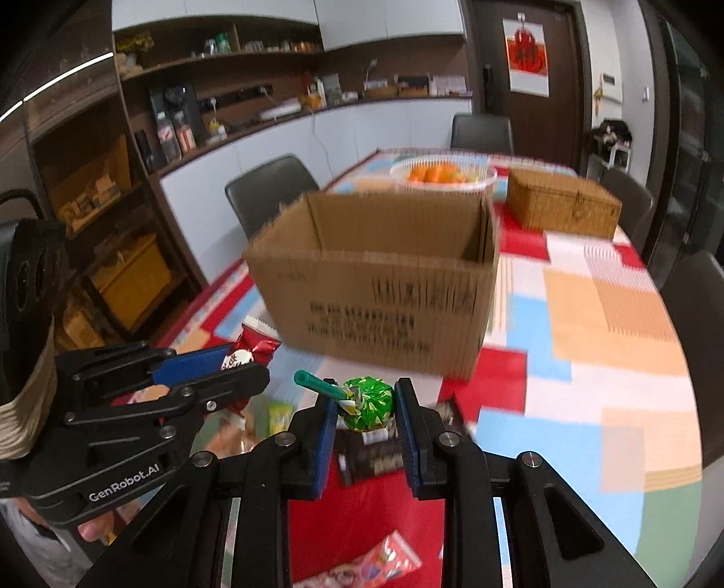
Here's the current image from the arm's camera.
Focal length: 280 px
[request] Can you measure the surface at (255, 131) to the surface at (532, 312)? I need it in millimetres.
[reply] Around 1322 mm.
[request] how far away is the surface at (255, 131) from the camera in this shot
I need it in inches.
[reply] The surface at (255, 131) sits about 40.5 in away.
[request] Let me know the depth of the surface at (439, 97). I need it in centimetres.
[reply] It's about 143.2 cm away.
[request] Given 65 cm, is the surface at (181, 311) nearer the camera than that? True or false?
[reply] false
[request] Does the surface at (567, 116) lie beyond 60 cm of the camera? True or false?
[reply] true
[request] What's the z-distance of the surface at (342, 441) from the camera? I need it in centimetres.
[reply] Estimated at 24.6 cm.
